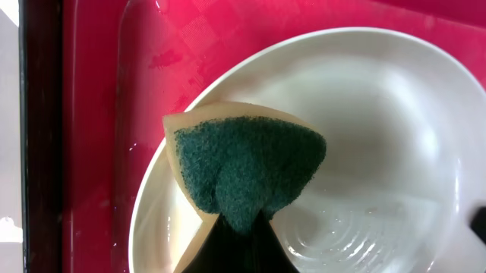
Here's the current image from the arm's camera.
To fit around the green sponge @ [250, 158], the fingers should spread 0.038 meters.
The actual length of the green sponge @ [250, 158] is close to 0.055 meters.
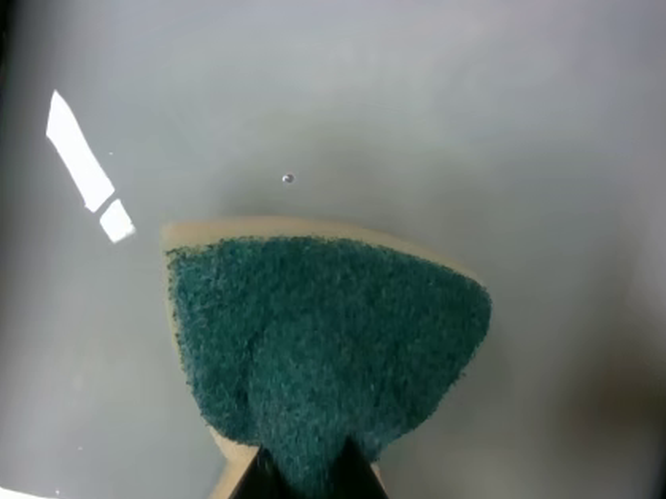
To fit around the sponge @ [331, 320], the fingers should spread 0.065 meters.
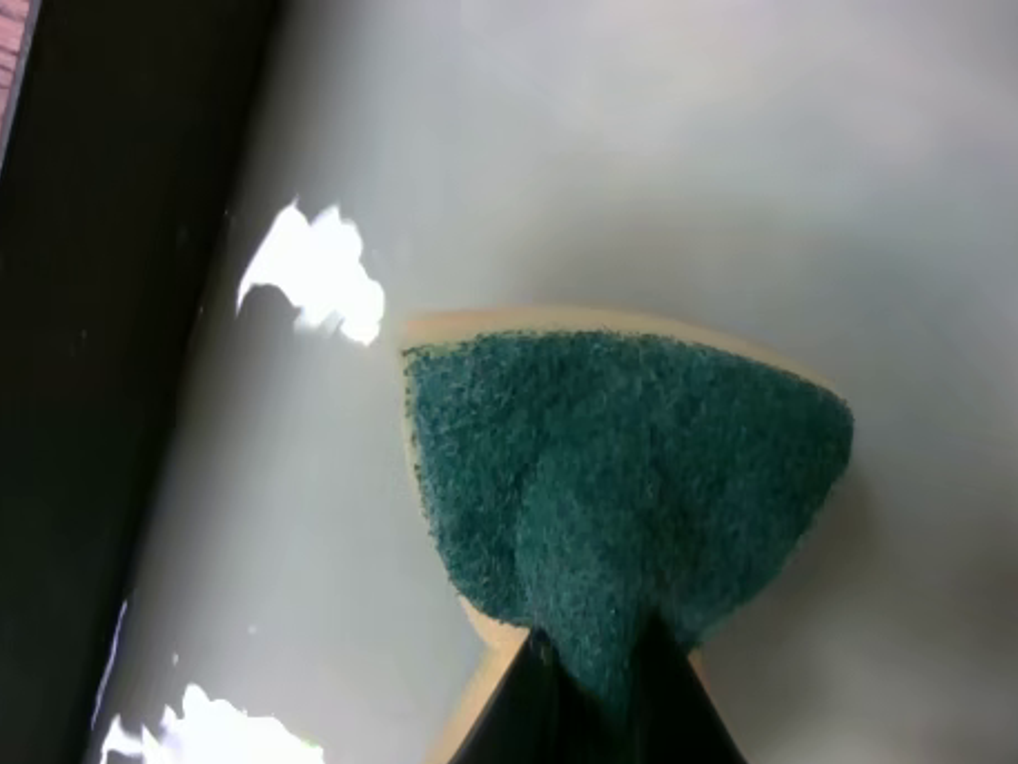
To fit around the teal sponge @ [631, 455], the fingers should spread 0.052 meters.
